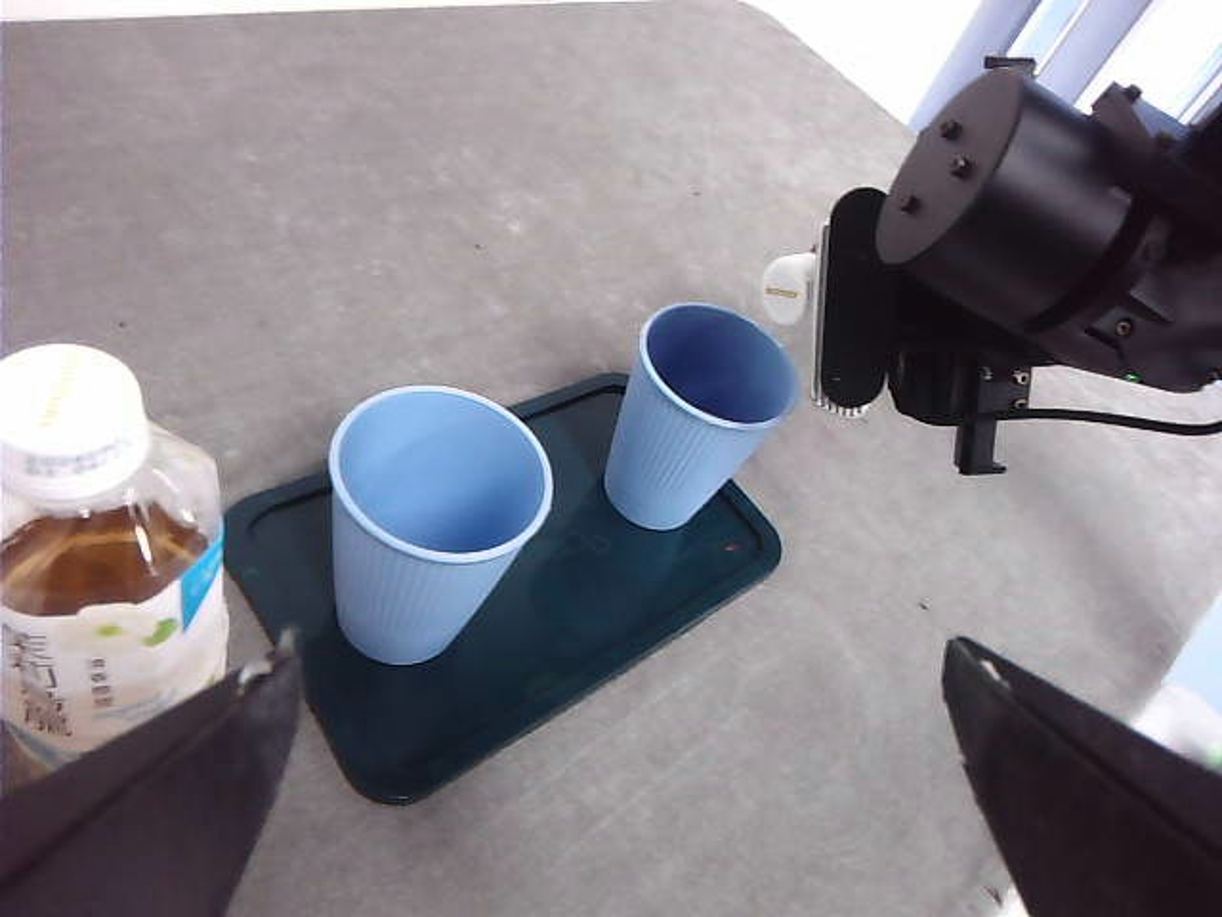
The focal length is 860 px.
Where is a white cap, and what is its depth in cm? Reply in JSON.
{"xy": [73, 425], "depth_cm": 18.1}
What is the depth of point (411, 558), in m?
0.303
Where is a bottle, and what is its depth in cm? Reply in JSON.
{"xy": [111, 600], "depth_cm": 20.1}
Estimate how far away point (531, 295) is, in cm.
58.6
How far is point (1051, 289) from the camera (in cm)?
25.9
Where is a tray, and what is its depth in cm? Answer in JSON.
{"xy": [600, 591], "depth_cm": 45.1}
